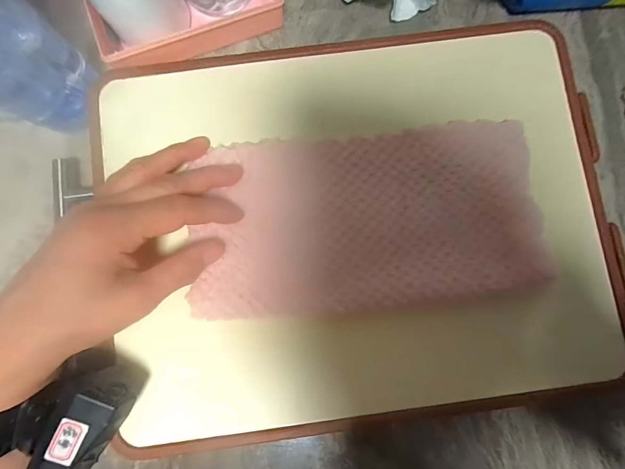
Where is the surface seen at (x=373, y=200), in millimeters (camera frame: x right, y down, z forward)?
(41, -22, 206)

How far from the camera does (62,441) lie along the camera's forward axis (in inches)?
6.50

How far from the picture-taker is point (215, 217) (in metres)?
0.190

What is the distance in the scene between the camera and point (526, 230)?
0.641 ft

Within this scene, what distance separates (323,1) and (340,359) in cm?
27.5

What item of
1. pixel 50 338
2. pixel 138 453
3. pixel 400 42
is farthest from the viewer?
pixel 400 42

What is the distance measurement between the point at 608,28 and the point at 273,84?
273mm

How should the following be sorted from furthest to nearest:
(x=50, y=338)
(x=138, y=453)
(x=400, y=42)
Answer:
(x=400, y=42) → (x=138, y=453) → (x=50, y=338)

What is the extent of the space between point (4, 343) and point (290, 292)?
147 millimetres

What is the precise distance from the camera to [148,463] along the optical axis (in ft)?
0.694

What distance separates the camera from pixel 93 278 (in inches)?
5.97

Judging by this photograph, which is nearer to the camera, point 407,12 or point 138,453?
point 138,453

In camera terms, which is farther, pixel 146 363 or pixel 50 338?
pixel 146 363

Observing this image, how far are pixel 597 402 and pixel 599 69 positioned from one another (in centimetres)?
25.2

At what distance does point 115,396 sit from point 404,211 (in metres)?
0.206

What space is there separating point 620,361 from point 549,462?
0.278 feet

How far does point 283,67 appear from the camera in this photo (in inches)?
8.88

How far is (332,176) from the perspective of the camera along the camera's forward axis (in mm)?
207

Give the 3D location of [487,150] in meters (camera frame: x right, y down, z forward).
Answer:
(0.117, -0.056, 0.207)

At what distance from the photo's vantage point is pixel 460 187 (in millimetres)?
207

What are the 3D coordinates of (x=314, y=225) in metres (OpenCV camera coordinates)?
(0.001, -0.006, 0.203)

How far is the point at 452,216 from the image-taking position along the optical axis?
204 mm

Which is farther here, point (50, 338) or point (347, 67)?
point (347, 67)
